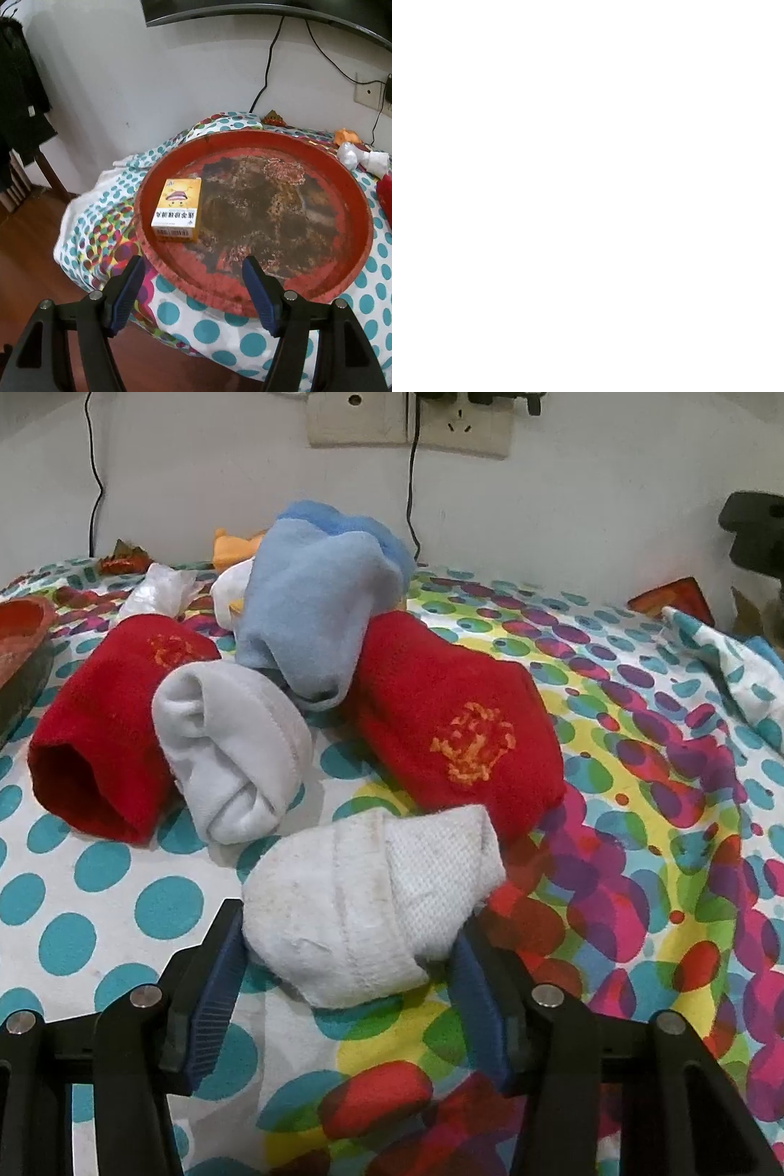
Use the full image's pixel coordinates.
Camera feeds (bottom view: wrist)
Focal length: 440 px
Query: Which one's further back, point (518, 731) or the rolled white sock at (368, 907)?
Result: Point (518, 731), by depth.
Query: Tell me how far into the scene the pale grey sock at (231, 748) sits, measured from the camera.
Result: 11.8 cm from the camera.
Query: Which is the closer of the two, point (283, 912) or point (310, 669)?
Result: Pretty sure it's point (283, 912).
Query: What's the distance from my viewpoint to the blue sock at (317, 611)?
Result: Roughly 14.4 cm from the viewpoint.
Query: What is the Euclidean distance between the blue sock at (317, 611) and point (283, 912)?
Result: Around 10.0 cm, point to point.
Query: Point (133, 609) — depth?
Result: The depth is 23.4 cm.
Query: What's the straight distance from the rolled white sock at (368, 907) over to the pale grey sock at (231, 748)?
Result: Just about 5.8 cm.
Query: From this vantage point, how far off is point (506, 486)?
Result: Looks like 30.6 cm.
